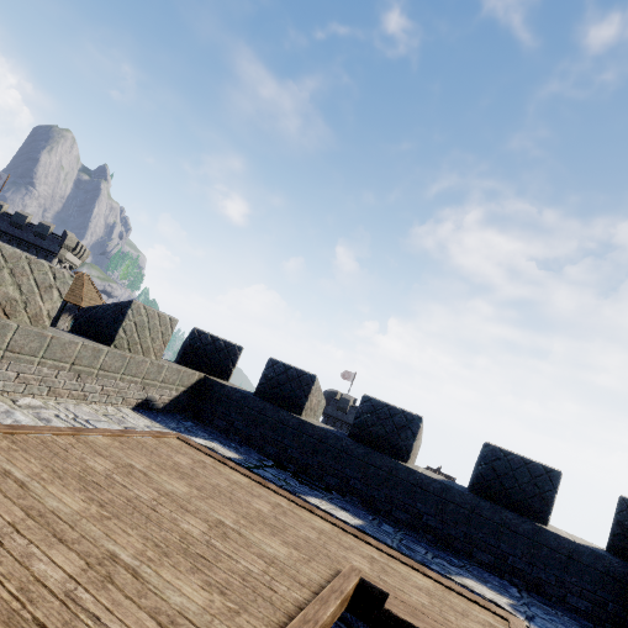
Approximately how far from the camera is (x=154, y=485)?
15.7 feet

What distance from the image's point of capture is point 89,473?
444 centimetres

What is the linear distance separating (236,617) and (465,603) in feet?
11.1

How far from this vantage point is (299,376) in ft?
29.9

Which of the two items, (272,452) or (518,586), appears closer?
(518,586)

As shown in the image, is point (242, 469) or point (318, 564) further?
point (242, 469)

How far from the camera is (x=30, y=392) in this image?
246 inches

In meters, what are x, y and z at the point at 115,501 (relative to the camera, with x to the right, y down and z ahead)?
(-1.98, 1.90, 4.02)

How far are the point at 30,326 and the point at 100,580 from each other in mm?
4678

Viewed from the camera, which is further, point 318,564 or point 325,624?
point 318,564

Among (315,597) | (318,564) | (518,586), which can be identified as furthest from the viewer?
(518,586)

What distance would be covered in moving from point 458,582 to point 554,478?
9.10ft

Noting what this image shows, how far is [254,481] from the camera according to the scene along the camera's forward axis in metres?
6.41

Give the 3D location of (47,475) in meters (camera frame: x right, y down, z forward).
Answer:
(-2.64, 1.62, 4.03)

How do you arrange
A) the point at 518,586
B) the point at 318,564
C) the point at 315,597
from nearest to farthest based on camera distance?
the point at 315,597 → the point at 318,564 → the point at 518,586

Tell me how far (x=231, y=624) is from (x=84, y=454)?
3040 mm

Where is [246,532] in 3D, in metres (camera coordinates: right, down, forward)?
(-0.75, 2.48, 4.44)

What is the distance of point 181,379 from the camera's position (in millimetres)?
9082

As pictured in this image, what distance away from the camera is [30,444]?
15.1 ft

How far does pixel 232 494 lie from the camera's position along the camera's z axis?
5478 mm

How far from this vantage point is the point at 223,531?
427 cm

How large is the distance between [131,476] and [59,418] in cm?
188

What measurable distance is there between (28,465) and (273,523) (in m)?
2.77
